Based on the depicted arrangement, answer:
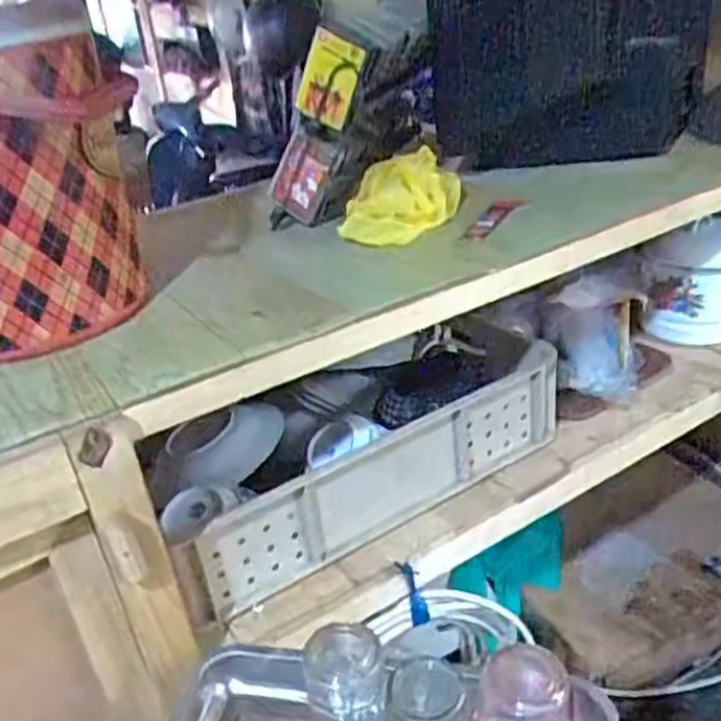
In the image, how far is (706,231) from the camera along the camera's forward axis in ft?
4.021

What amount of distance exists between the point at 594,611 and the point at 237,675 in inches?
33.93

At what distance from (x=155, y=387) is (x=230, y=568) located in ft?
0.907

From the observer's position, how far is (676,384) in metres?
1.216

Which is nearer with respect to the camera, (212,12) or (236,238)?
(236,238)

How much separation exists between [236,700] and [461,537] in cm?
36.1

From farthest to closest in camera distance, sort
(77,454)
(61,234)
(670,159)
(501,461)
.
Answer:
(670,159), (501,461), (61,234), (77,454)

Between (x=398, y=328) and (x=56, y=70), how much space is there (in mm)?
397

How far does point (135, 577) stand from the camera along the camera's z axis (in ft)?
2.277

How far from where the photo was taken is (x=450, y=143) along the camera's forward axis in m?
1.294

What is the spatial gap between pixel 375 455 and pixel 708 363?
2.208 feet

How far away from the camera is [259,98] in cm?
259.3

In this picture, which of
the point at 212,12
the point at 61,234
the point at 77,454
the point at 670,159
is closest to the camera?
the point at 77,454

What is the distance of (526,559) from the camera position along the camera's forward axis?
150.7 centimetres

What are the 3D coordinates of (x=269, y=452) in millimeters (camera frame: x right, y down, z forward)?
(-128, 129, 1068)

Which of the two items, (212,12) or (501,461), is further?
(212,12)

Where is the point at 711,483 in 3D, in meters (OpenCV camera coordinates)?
(0.747, 0.261, 1.626)

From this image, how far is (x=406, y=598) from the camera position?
0.936 metres

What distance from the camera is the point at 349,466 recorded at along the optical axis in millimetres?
893

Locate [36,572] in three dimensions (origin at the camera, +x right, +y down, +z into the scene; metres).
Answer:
(-0.289, 0.189, 0.681)

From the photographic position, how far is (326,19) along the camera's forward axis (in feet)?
7.606

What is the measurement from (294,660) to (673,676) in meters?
0.912

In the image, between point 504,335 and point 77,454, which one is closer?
point 77,454
